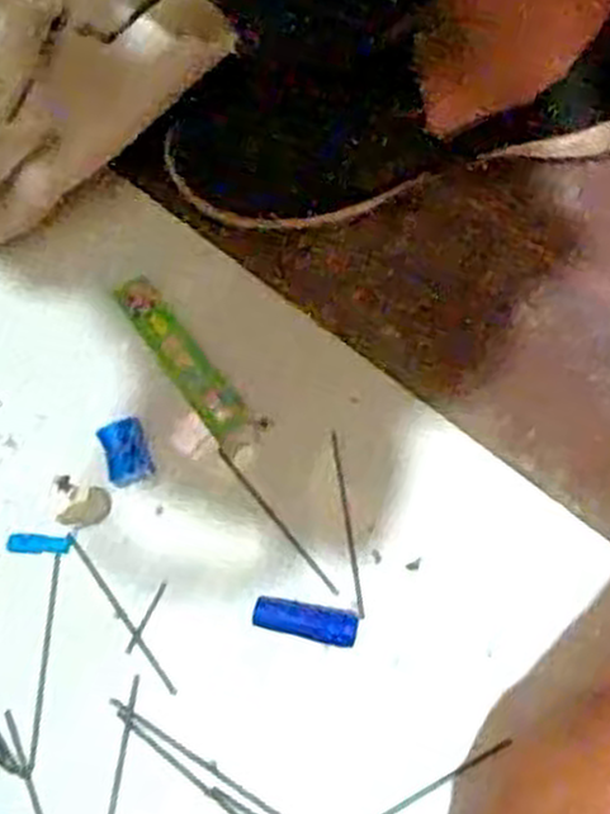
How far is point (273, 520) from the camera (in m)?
0.47
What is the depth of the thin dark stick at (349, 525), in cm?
47.1
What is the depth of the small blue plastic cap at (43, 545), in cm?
46.5
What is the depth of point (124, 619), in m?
0.45
